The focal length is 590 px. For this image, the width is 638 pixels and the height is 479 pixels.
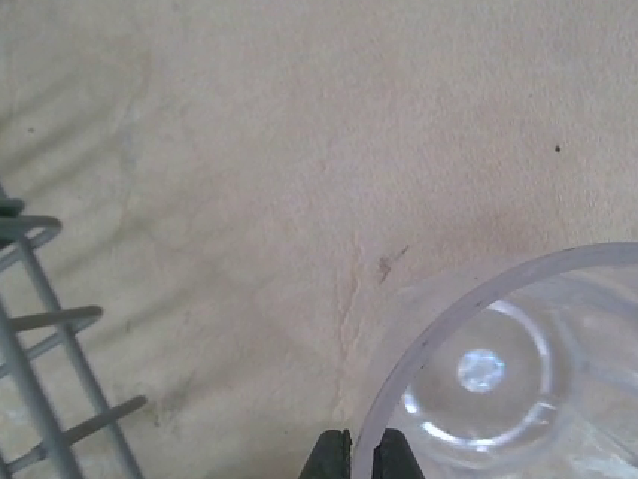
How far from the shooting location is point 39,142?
0.744ft

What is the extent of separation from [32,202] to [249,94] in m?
0.094

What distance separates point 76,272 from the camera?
222 mm

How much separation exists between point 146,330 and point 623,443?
16.3 cm

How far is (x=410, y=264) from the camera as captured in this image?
0.189 m

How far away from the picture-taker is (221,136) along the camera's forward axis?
0.679 feet

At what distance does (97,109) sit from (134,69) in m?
0.020

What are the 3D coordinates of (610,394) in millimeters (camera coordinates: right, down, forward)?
(86, 46, 167)

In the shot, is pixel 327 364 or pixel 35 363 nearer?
pixel 327 364

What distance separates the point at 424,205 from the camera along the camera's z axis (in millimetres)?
188

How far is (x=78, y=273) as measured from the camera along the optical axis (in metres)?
0.222

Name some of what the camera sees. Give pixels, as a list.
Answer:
- clear cup [582,431]

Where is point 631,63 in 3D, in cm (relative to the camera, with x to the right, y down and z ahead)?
(9.3, -5.3, 17.1)

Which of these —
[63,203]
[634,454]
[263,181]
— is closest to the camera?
[634,454]

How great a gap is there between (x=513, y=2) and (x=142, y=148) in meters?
0.134

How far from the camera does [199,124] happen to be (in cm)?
20.9

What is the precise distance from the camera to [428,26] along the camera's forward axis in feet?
0.616

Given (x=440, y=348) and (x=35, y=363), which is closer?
(x=440, y=348)
